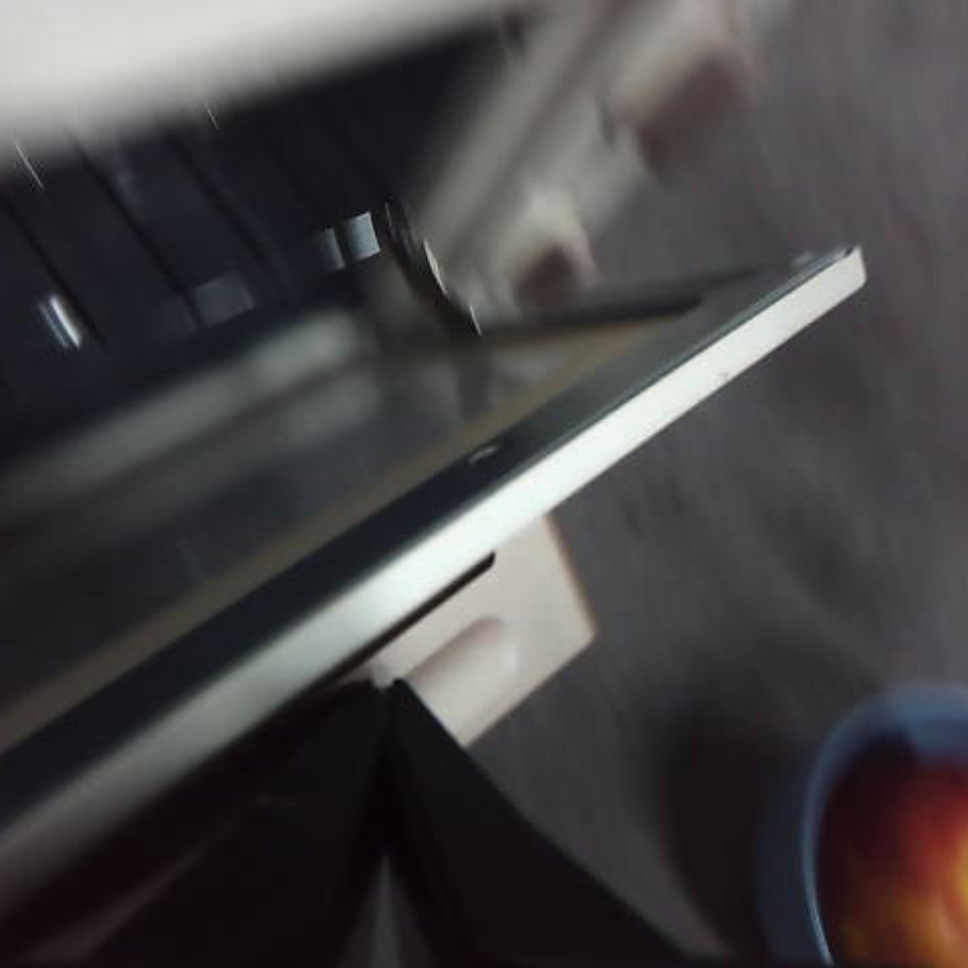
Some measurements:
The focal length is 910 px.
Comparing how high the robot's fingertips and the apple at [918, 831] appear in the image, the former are higher.
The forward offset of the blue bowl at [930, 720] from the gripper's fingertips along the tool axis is 143 mm.
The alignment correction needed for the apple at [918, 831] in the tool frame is 155 mm right and 118 mm down.
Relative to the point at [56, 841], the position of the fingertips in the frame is higher.
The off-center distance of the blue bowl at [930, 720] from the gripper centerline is 172 mm right.
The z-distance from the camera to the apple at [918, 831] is 269 mm.
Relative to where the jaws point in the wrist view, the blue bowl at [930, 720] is 102 mm down.
